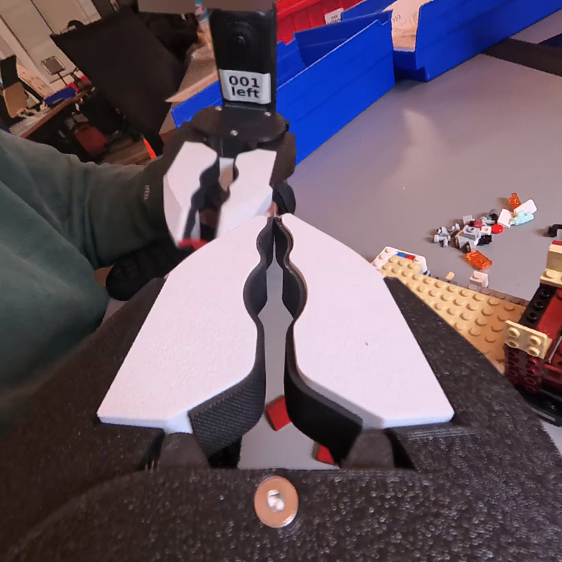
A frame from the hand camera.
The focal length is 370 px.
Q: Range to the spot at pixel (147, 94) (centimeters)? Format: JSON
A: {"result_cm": 116.1}
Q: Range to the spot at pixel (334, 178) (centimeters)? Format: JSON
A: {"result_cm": 42.2}
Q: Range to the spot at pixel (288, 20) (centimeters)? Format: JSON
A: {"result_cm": 71.2}
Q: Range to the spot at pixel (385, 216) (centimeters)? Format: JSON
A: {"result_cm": 34.1}
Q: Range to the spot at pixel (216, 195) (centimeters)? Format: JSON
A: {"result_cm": 28.0}
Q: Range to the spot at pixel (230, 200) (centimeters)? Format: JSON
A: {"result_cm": 21.5}
